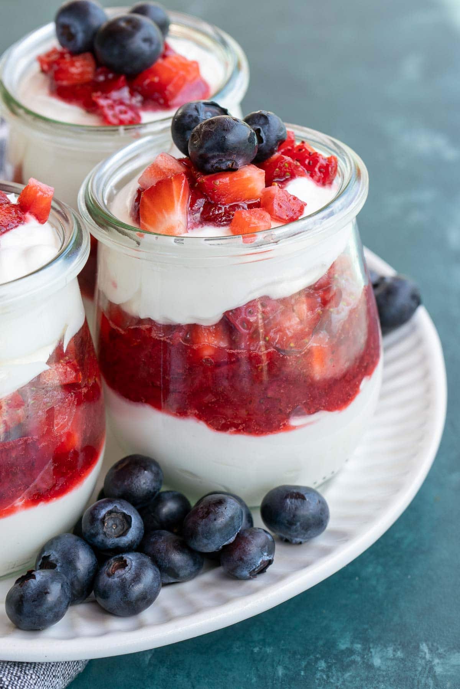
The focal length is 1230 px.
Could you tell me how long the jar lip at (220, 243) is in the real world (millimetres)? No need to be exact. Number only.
68

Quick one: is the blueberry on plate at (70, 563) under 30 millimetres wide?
Yep.

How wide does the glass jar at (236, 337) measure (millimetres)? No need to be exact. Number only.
71

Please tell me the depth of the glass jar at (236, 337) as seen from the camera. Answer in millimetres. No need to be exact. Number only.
289

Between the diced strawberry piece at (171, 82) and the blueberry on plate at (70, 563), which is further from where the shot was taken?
diced strawberry piece

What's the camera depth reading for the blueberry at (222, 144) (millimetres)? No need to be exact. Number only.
284

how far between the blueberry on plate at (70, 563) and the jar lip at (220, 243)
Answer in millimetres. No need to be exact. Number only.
83

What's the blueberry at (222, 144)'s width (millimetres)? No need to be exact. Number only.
16

